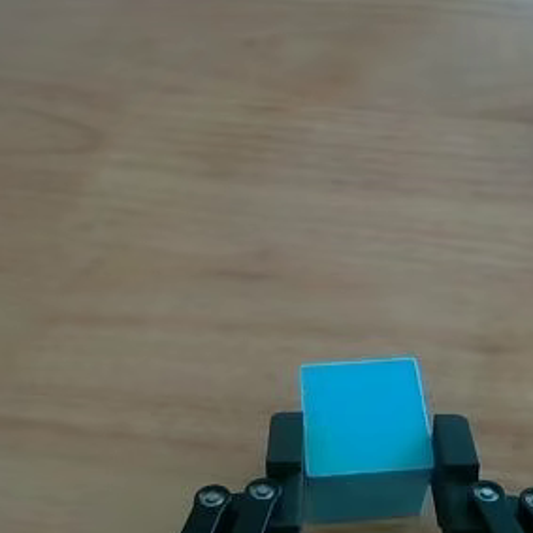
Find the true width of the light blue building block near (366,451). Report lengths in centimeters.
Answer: Best guess: 3.0 centimeters.
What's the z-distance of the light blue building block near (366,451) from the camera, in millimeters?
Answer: Somewhere near 172 millimeters.
